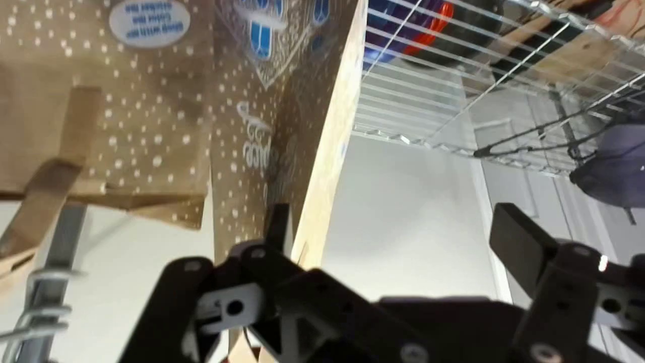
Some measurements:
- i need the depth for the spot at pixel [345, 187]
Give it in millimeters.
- 958mm
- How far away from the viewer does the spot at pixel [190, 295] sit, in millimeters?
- 96mm
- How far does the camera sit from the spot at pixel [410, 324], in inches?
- 3.5in
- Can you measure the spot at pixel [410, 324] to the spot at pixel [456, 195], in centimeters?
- 116.5cm
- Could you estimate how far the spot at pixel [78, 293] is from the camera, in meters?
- 0.584m
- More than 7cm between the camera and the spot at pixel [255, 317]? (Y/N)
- Y
